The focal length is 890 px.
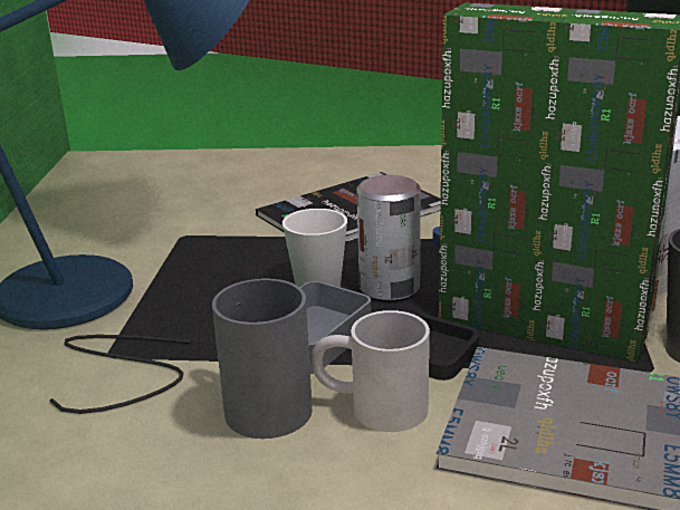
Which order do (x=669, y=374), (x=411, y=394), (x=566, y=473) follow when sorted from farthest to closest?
(x=669, y=374), (x=411, y=394), (x=566, y=473)

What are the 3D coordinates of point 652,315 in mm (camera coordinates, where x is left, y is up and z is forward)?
(-318, -61, 906)

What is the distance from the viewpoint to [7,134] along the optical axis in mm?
1196

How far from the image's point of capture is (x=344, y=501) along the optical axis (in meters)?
0.676

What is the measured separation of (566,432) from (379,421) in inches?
6.01

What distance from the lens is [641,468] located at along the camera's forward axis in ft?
2.209

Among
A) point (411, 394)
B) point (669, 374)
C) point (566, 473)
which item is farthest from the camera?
point (669, 374)

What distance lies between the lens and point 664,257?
3.031 ft

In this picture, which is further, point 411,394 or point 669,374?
point 669,374

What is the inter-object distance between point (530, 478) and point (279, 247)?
48.9cm

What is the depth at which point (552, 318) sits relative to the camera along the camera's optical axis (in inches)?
33.44

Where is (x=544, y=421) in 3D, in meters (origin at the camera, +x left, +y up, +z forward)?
(-0.167, -0.136, 0.729)

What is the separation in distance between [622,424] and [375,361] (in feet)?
0.678

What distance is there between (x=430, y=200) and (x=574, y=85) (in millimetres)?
433

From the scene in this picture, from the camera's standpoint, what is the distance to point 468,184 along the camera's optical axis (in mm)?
830

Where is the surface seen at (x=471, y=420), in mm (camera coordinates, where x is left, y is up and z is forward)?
(-108, -136, 734)

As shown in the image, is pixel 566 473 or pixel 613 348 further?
pixel 613 348

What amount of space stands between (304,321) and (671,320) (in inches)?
13.63

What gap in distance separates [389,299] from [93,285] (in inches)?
12.60

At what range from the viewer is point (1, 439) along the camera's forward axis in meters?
0.761

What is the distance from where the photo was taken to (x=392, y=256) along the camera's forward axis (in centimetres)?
92.0

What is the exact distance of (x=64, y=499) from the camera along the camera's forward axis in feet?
2.263
